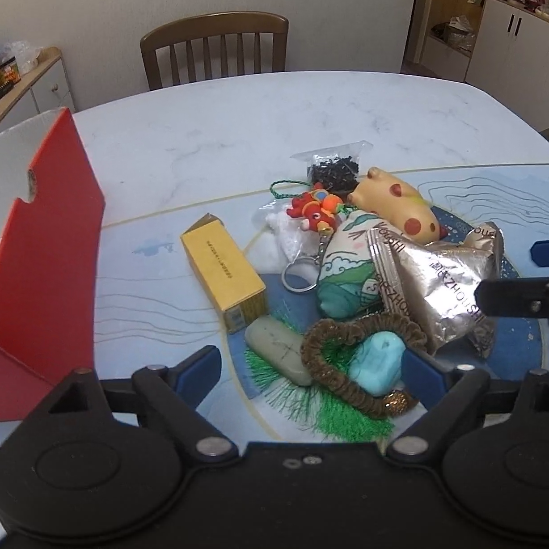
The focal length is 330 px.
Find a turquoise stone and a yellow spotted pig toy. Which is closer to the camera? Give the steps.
Turquoise stone: pixel (377, 364), depth ≈ 17.8 cm
Yellow spotted pig toy: pixel (397, 205), depth ≈ 23.0 cm
Compare the depths: 17.8 < 23.0
Answer: turquoise stone
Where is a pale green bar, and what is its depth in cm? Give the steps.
Position in the image: (276, 348)
Edges: (271, 365), (298, 333)
Span in pixels = sqrt((298 - 271)^2 + (365 - 333)^2) = 42 px
Physical span ≈ 2.5 cm
Depth = focal length * physical span / span in pixels = 330 * 2.5 / 42 = 19.6 cm
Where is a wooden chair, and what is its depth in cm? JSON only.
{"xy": [216, 26], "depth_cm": 75.8}
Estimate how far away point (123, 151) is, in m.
0.325
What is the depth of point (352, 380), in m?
0.176
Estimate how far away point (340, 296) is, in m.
0.205
